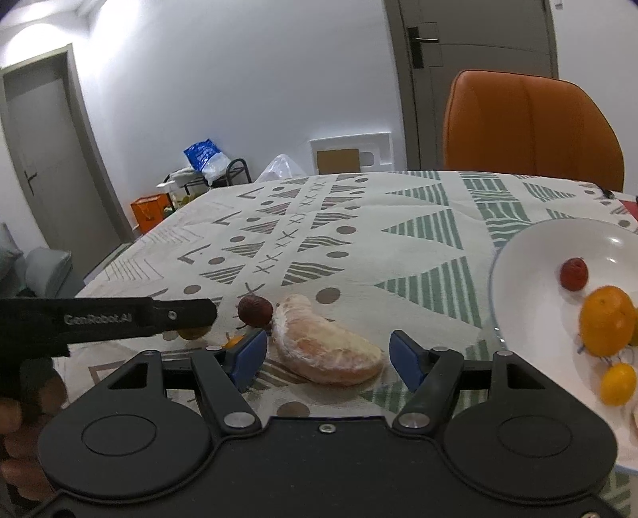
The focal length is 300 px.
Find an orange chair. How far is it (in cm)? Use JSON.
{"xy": [530, 128], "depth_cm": 49.8}
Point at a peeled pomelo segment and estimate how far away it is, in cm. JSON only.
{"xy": [327, 351], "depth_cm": 16.1}
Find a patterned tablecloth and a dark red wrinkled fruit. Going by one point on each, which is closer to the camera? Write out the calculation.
Patterned tablecloth: pixel (359, 247), depth ≈ 26.1 cm
Dark red wrinkled fruit: pixel (255, 311), depth ≈ 19.7 cm
Depths: 19.7 < 26.1
Closer to the camera: dark red wrinkled fruit
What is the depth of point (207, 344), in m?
0.200
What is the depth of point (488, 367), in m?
0.080
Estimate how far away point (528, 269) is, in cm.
16.4
